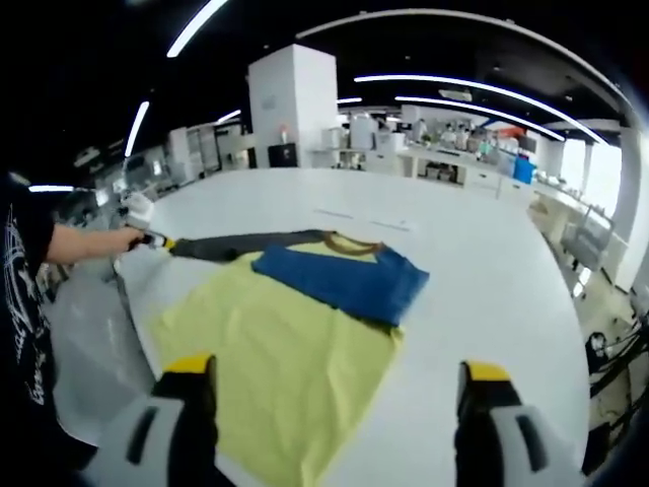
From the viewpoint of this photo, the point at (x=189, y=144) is 3.89 metres away.
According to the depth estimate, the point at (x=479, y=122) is 4.06 metres from the camera.
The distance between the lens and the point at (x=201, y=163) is 4.33 metres.
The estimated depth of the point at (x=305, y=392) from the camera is 0.20 metres.
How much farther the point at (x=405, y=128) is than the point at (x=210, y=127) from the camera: 0.71 metres.
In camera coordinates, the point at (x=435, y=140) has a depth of 4.00 metres.
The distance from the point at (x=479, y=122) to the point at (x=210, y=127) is 7.44 metres.
